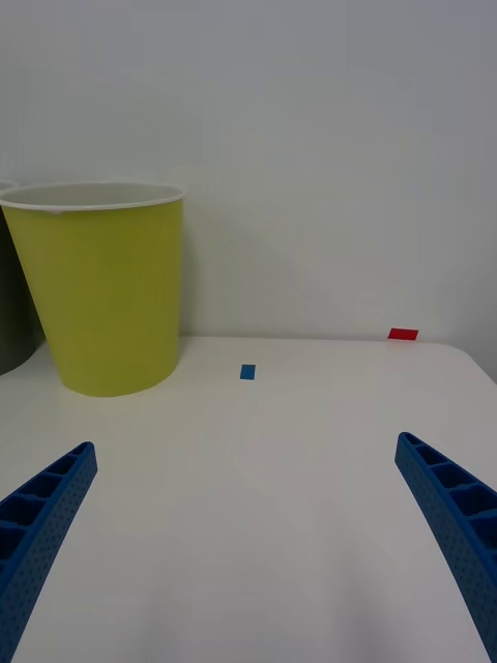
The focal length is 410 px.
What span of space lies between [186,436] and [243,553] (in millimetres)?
148

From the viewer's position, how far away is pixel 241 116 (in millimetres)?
509

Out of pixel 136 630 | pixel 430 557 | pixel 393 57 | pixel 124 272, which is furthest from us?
pixel 393 57

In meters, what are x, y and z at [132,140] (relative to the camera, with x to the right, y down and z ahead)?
(-0.146, -0.253, 0.526)

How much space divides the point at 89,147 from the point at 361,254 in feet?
1.307

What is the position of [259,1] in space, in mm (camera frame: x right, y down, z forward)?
(17, -377, 455)

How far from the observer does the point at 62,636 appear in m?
0.260

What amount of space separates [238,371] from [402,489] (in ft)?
0.836

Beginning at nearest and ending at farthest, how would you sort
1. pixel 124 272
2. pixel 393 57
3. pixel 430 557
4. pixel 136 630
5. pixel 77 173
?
pixel 136 630 < pixel 430 557 < pixel 124 272 < pixel 393 57 < pixel 77 173

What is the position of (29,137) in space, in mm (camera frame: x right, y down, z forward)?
(-282, -259, 528)

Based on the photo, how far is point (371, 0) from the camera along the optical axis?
1.482ft

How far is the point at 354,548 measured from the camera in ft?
1.050

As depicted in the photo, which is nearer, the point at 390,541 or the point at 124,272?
the point at 390,541

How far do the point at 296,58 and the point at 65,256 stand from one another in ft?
1.164

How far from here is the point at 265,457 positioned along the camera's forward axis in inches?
16.12

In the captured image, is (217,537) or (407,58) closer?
(217,537)

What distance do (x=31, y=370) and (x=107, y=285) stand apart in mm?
216

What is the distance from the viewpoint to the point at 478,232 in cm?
56.5

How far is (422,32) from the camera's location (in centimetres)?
46.3

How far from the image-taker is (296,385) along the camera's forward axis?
0.526 meters

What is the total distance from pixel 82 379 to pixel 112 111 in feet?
1.111

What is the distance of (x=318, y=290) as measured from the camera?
612mm

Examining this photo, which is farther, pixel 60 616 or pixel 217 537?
pixel 217 537
